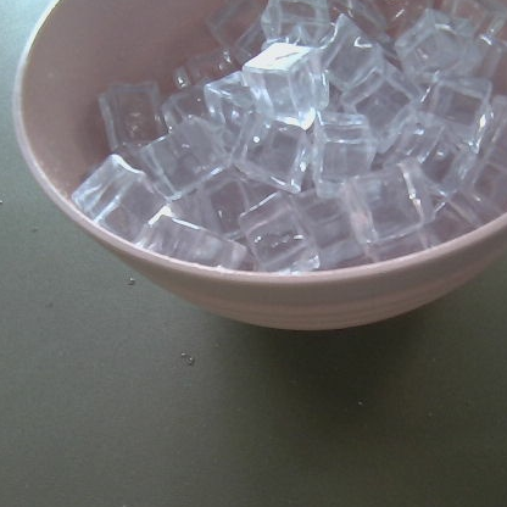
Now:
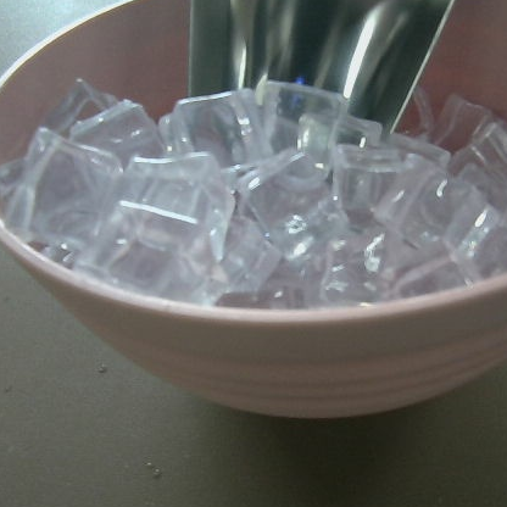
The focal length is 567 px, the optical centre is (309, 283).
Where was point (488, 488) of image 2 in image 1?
[473, 347]
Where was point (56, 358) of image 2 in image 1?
[89, 276]
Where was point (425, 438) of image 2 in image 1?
[419, 312]
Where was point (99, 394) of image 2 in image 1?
[132, 302]
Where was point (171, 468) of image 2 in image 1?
[203, 355]
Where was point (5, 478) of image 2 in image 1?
[60, 376]
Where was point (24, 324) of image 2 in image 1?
[55, 250]
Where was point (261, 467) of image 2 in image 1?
[280, 347]
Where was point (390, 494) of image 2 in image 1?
[392, 358]
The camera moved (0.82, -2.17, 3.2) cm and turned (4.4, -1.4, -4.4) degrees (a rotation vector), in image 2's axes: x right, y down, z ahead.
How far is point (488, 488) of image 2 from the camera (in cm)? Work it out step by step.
In image 1: (473, 347)
Lens distortion: small
Corrected for the turn = (473, 347) rotated by (-4.4, 1.4, 4.4) degrees = (483, 405)
Parallax in y = 405 - 488 = -83 px
Pixels from centre = 405 - 283 = 122 px
Depth = (focal length · move down - pixels from centre · move ahead) / parallax = (567 · (-2.17) - 122 · 3.2) / (-83) = (-1230.39 - 390.4) / (-83) = -1620.79 / (-83) = 19.5 cm
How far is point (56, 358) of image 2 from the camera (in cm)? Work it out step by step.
In image 1: (89, 276)
Lens distortion: small
Corrected for the turn = (89, 276) rotated by (-4.4, 1.4, 4.4) degrees = (104, 303)
Parallax in y = 303 - 358 = -55 px
Pixels from centre = 303 - 283 = 20 px
Depth = (focal length · move down - pixels from centre · move ahead) / parallax = (567 · (-2.17) - 20 · 3.2) / (-55) = (-1230.39 - 64) / (-55) = -1294.39 / (-55) = 23.5 cm
